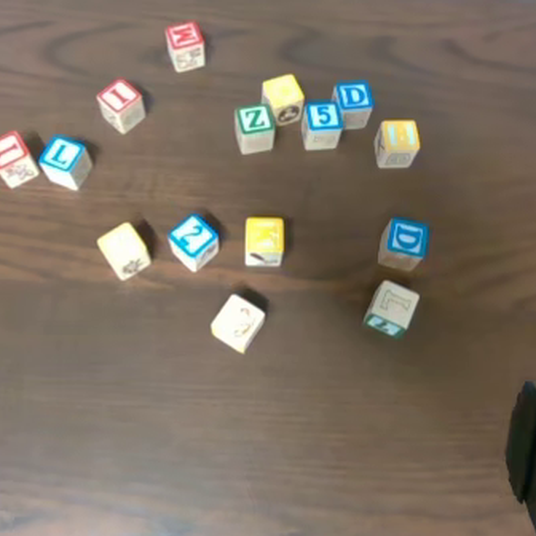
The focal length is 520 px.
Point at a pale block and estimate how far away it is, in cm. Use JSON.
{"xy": [238, 321], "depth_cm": 39.2}
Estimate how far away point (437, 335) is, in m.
0.421
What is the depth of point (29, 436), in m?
0.391
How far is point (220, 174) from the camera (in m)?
0.470
